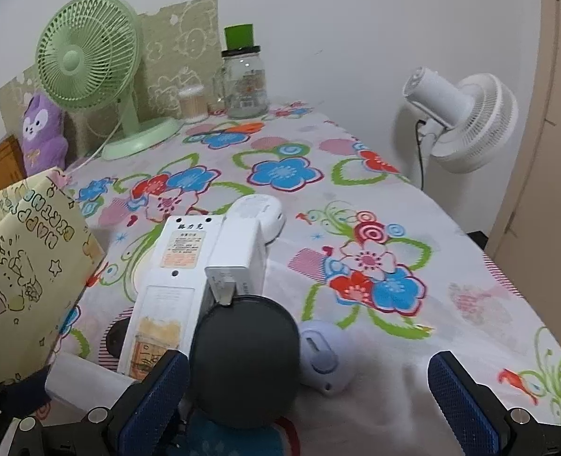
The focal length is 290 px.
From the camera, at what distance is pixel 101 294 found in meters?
0.20

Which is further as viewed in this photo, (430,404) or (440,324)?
(440,324)

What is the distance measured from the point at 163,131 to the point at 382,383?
532 millimetres

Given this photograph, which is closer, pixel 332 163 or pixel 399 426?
pixel 399 426

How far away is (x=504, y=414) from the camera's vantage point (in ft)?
0.17

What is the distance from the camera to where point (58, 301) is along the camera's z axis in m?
0.17

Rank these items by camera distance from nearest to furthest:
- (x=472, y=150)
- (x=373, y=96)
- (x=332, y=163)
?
1. (x=332, y=163)
2. (x=472, y=150)
3. (x=373, y=96)

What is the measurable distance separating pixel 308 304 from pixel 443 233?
13.2cm

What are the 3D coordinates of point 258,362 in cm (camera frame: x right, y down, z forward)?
(-1.1, 6.2, 12.4)

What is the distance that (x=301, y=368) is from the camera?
129 millimetres

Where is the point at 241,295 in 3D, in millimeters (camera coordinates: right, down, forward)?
(-22, 37, 156)

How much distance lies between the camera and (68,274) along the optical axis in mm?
185

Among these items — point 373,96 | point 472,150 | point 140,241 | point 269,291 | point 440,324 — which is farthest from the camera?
point 373,96

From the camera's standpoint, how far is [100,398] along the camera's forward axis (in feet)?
0.30

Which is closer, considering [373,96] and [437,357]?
[437,357]

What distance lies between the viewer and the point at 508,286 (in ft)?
0.52

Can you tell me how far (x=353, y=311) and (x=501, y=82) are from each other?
2.213 ft

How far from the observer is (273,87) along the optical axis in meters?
0.63

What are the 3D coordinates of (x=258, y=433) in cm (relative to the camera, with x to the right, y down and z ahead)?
(-1.2, 9.4, 11.1)

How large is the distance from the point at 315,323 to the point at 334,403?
0.151 ft

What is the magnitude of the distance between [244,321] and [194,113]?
52.3 cm

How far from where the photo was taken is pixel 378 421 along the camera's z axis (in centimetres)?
10.7

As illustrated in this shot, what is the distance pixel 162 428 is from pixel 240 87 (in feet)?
1.71
